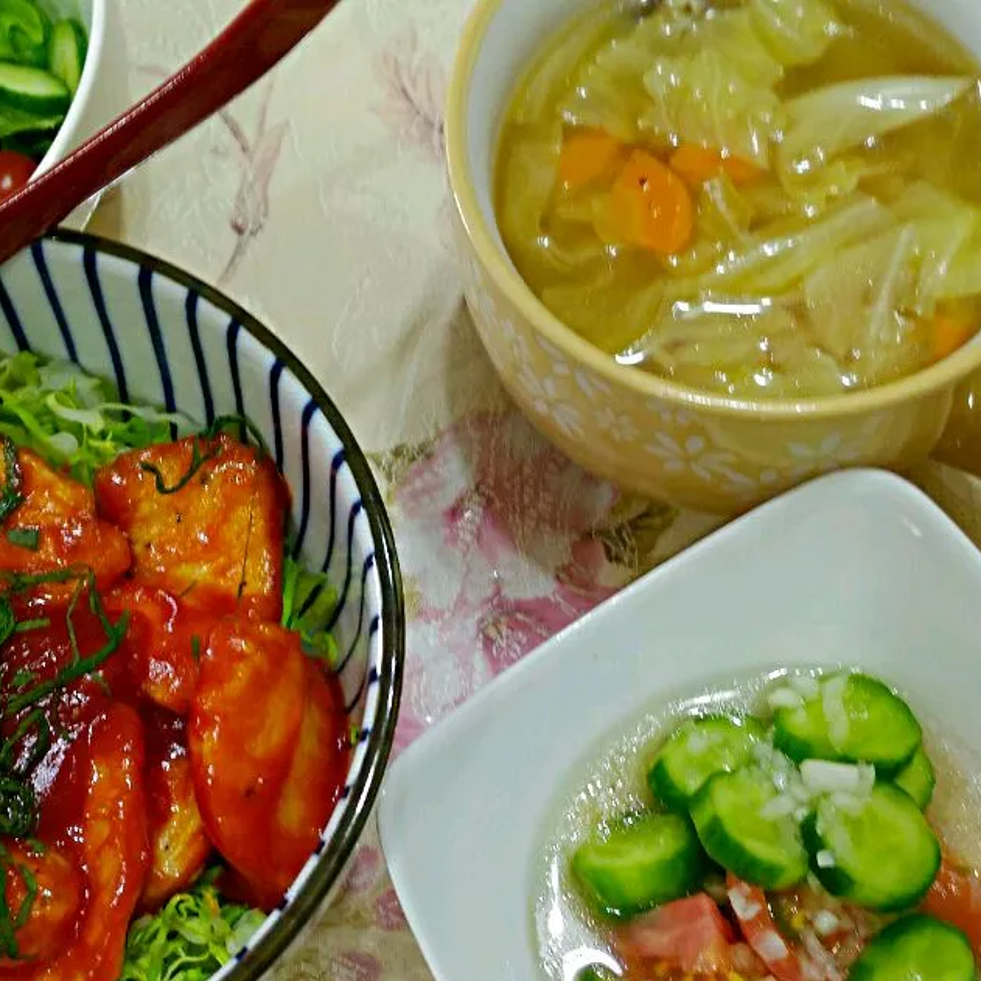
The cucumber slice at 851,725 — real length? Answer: 28 millimetres, roughly.
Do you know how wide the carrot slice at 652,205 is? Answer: 16 millimetres
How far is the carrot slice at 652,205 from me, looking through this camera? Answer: The depth is 386 millimetres.
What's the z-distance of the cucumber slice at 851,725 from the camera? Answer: The cucumber slice at 851,725 sits about 383 millimetres away.
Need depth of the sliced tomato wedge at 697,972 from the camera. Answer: I'd say 378 millimetres.
